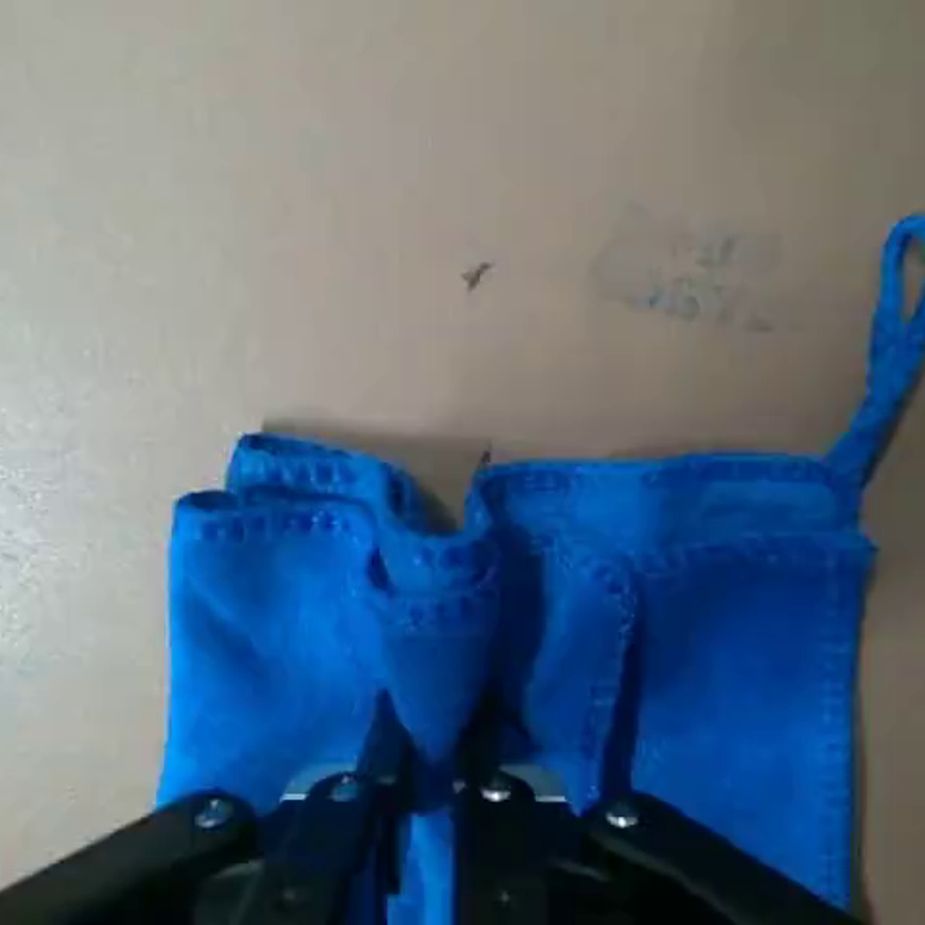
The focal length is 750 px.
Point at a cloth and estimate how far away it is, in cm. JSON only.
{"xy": [658, 611], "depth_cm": 14.4}
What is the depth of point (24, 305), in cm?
13.7
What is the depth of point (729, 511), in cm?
14.4
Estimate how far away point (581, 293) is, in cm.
14.0
